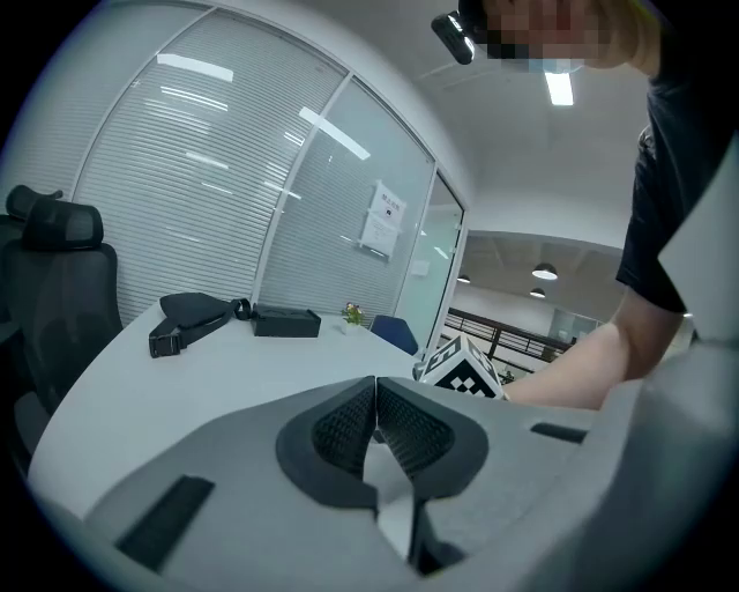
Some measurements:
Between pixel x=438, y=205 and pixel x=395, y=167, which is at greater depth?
pixel x=438, y=205
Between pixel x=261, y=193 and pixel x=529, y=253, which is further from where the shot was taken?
pixel x=529, y=253
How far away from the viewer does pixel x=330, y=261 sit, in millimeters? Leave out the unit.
989
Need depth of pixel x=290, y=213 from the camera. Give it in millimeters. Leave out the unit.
779
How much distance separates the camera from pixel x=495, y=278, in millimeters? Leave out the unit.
4322
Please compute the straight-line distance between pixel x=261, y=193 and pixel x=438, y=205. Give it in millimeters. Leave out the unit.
1593
